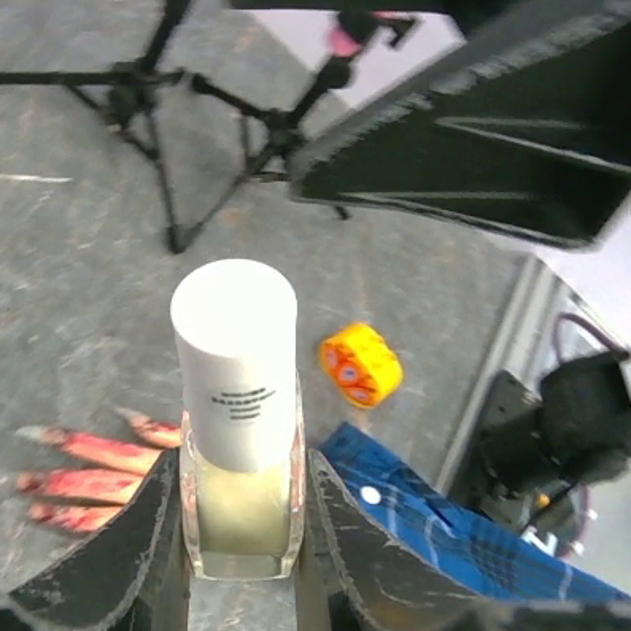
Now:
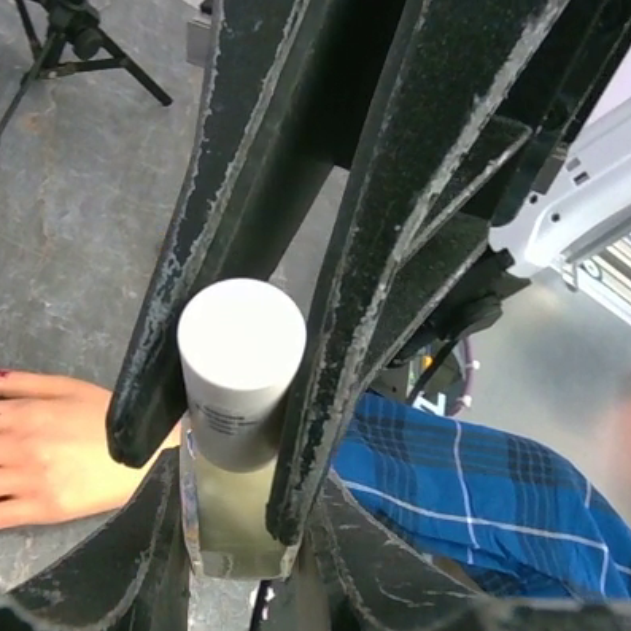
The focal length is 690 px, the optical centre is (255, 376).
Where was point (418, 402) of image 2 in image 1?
[528, 537]
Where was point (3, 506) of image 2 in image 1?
hidden
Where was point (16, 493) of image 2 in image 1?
hidden
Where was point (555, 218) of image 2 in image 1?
out of view
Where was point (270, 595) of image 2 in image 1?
out of view
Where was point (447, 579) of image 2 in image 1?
on the gripper
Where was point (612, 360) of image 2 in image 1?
out of view
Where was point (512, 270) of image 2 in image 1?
out of view
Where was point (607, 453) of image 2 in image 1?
out of view
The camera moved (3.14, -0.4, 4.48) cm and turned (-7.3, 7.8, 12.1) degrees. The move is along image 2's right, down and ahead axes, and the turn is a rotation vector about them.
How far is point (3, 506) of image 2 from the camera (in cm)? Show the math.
In image 1: hidden, so can't triangulate
Depth by eye: about 35.2 cm
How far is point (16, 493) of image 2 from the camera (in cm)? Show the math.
In image 1: hidden, so can't triangulate
Depth by eye: about 35.5 cm
